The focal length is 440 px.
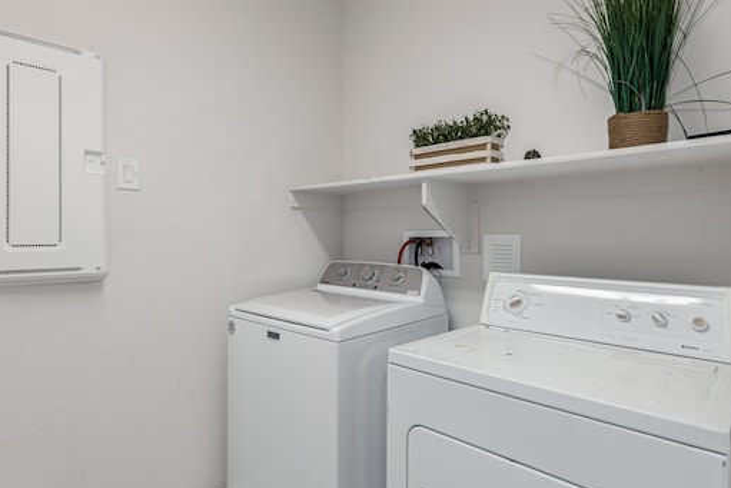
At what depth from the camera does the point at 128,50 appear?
1534mm

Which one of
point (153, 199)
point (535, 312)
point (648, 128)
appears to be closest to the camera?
point (648, 128)

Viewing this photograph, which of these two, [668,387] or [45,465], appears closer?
[668,387]

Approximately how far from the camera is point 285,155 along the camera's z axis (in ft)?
6.75

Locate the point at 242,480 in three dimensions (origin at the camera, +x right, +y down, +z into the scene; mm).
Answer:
(-460, 879, 1683)

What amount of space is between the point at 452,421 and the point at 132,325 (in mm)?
1166

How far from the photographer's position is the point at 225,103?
182cm

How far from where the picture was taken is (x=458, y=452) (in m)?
1.04

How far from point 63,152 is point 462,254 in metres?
1.47

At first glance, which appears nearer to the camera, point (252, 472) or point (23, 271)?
point (23, 271)

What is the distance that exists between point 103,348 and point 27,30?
103cm

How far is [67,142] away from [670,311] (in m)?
1.81

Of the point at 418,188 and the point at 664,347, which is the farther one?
the point at 418,188

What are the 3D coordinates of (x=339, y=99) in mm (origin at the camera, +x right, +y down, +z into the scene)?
(-138, -773, 2315)

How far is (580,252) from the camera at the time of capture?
152cm

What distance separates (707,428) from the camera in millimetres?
738

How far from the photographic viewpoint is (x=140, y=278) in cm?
159

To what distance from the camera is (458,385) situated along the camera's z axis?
1.04m

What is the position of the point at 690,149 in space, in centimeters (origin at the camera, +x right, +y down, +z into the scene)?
(79, -23, 107)

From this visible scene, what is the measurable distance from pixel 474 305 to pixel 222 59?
4.78ft

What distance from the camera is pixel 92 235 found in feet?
4.72

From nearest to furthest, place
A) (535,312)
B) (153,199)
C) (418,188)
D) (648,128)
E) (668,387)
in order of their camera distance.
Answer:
(668,387), (648,128), (535,312), (153,199), (418,188)

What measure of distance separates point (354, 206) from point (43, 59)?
1.38m
